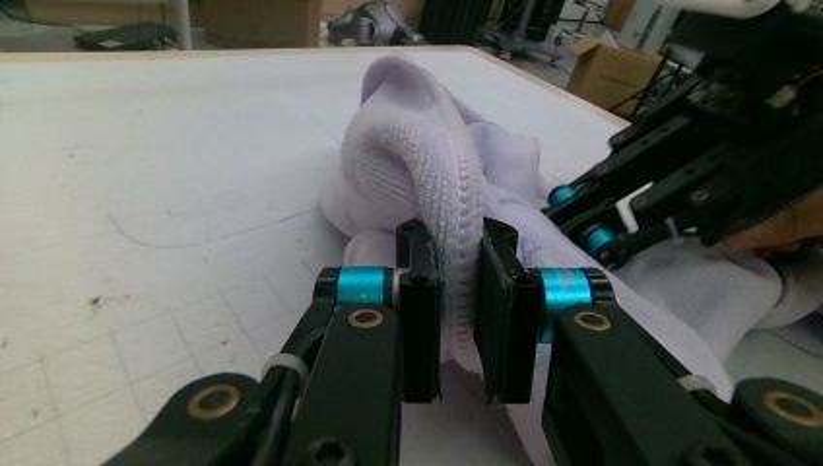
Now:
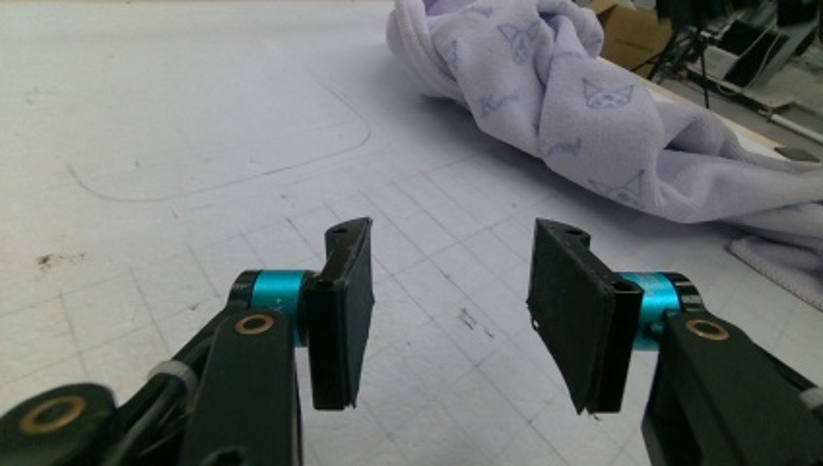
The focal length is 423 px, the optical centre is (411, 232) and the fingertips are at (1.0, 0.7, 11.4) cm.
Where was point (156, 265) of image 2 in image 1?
[190, 304]
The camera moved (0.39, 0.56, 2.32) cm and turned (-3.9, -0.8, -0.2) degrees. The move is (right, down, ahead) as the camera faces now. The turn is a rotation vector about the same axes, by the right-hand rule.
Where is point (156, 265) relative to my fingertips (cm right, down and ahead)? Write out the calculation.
In image 1: (190, 304)
Lens distortion: small
Without the rotation = (190, 304) rotated by (3.9, 0.8, 0.2) degrees = (199, 274)
Disparity in x = 199 - 156 = 43 px
Pixels from centre = 199 - 411 = -212 px
Depth = (focal length * move right - pixels from centre * move ahead) / disparity = (423 * 0.39 - (-212) * 2.32) / 43 = (164.97 - (-491.84)) / 43 = 656.81 / 43 = 15.3 cm
Right of the camera = (x - centre x) * depth / focal length = (156 - 411) * 15.3 / 423 = -9.2 cm
Down from the camera = (y - centre y) * depth / focal length = (265 - 232) * 15.3 / 423 = 1.2 cm
Offset = (right, down, depth) - fingertips = (-9.2, 1.2, 15.3) - (1.0, 0.7, 11.4) = (-10.2, 0.5, 3.9) cm
Between the fingers? no
